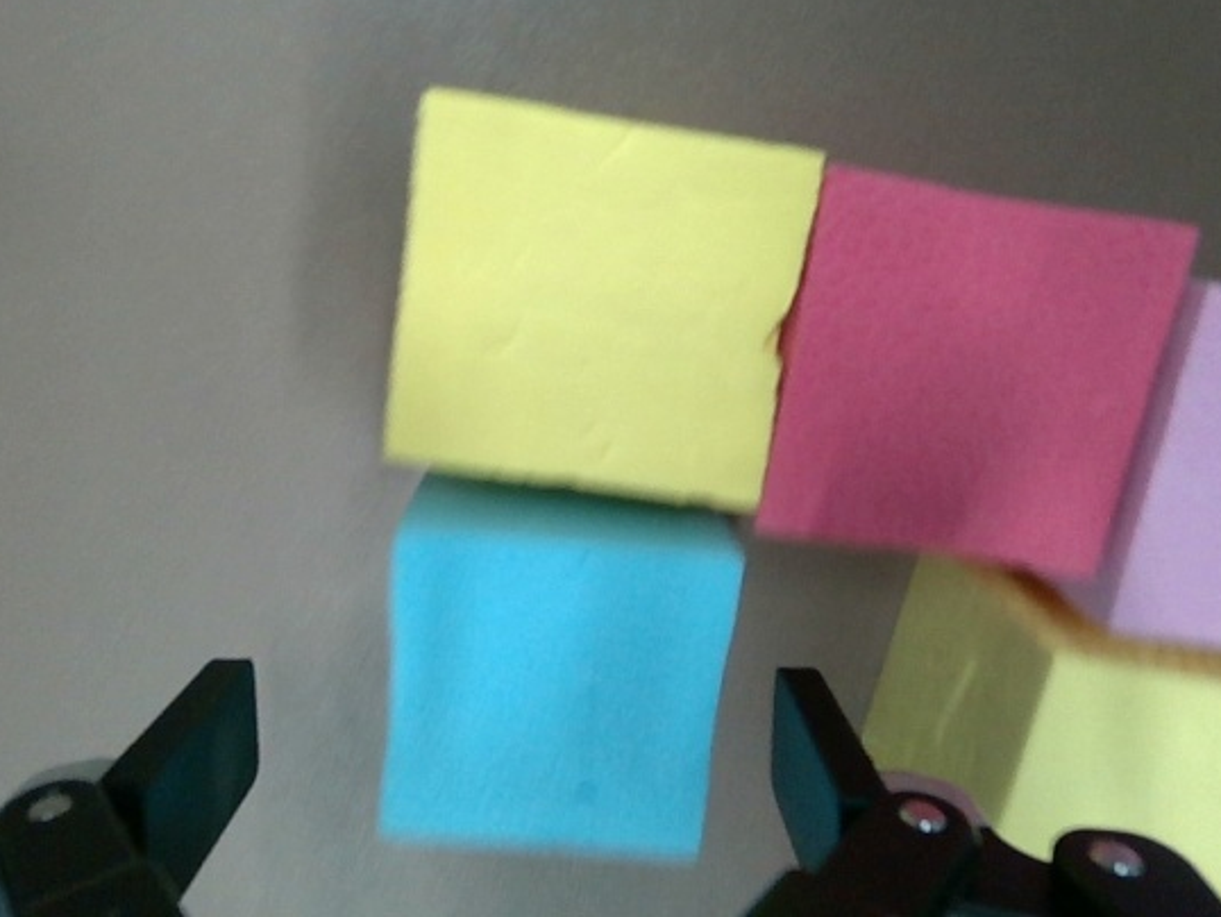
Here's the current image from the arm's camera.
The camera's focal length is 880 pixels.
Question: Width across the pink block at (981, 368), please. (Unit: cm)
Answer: I'd say 5.9 cm.

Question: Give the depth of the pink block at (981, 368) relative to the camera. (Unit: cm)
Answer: Roughly 14.0 cm.

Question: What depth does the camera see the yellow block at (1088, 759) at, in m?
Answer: I'd estimate 0.155 m.

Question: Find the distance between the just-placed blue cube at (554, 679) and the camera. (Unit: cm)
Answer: About 14.8 cm from the camera.

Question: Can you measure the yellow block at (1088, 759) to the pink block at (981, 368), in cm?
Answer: They're about 7.6 cm apart.

